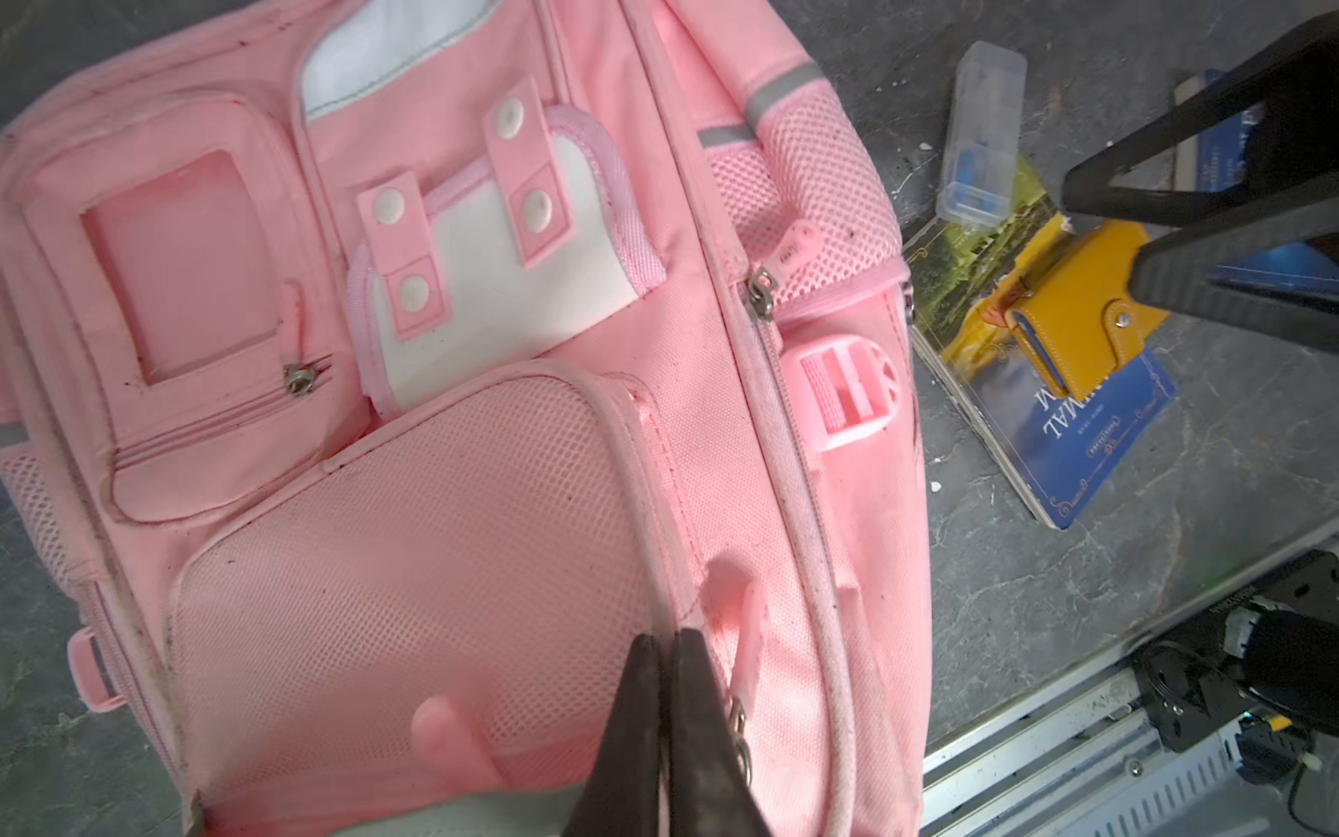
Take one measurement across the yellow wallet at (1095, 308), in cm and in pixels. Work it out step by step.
Actual span ≈ 8.6 cm
Edge pixels: (1056, 261), (1135, 356)
Span in the image = sqrt((1135 - 1056)^2 + (356 - 261)^2) = 124 px
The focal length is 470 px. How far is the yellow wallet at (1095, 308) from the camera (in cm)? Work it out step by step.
Distance from the camera = focal length * actual span / span in the image = 470 * 8.6 / 124 = 32.6 cm
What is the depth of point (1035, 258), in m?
0.338
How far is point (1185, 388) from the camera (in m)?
0.369
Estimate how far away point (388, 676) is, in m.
0.134
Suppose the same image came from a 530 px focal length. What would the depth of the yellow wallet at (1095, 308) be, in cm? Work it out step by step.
Distance from the camera = focal length * actual span / span in the image = 530 * 8.6 / 124 = 36.8 cm
